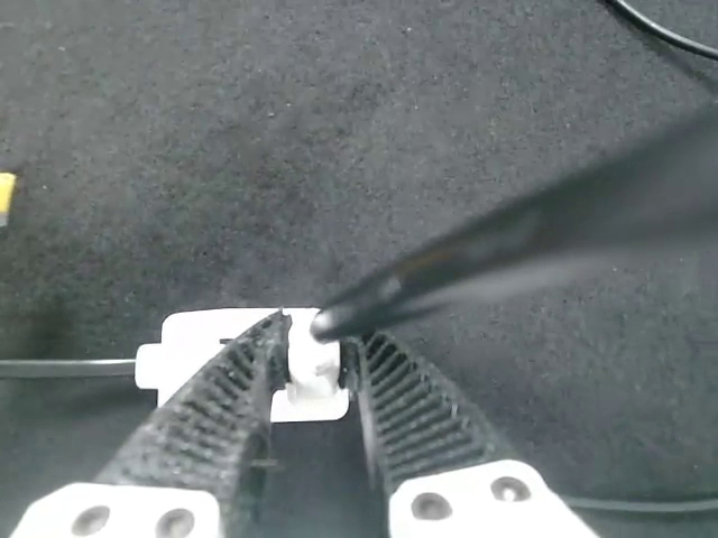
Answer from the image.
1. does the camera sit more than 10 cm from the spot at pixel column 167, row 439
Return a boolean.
False
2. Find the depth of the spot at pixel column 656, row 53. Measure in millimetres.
~179 mm
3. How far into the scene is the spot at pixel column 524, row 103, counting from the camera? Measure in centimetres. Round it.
~17 cm
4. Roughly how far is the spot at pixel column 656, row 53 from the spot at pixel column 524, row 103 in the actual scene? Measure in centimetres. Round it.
~5 cm
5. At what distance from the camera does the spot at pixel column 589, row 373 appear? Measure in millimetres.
~152 mm
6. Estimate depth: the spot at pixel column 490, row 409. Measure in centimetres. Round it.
~15 cm
